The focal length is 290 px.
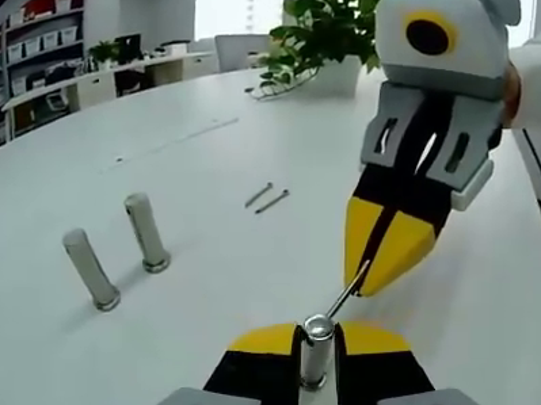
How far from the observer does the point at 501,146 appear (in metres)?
0.506

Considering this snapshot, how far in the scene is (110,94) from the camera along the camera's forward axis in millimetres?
2364

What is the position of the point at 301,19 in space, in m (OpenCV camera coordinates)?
(0.080, -0.584, 0.778)

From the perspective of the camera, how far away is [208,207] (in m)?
0.303

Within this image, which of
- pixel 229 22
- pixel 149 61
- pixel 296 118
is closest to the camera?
pixel 296 118

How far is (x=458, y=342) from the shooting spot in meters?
0.154

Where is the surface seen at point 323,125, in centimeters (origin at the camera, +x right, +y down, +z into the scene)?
(10.2, -15.2, 54.2)

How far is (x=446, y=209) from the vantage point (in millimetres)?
121

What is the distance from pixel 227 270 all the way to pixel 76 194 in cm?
26.4

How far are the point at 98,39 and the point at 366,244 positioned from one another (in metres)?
5.608

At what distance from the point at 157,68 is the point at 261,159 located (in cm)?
349.0

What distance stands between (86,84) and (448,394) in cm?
302.4

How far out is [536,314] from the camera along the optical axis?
5.99 inches

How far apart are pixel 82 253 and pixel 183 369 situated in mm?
100

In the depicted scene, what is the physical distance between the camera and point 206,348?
167mm

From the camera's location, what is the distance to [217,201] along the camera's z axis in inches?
12.35

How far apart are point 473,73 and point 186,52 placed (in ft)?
12.871

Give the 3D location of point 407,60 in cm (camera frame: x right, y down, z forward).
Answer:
(7.3, -7.9, 13.0)

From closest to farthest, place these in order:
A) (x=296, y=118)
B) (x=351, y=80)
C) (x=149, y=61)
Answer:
(x=296, y=118), (x=351, y=80), (x=149, y=61)

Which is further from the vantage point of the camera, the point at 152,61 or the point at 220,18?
the point at 220,18

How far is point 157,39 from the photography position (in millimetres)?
4315

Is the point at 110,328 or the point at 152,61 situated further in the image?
the point at 152,61
